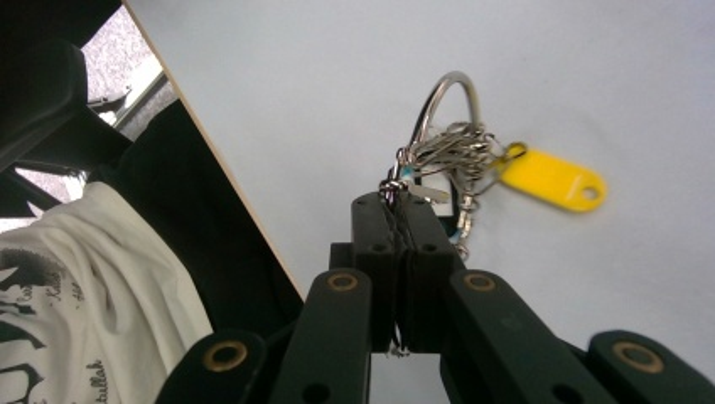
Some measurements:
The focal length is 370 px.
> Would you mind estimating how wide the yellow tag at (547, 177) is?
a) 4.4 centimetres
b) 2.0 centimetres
b
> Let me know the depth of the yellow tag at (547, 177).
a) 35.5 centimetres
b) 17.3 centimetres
b
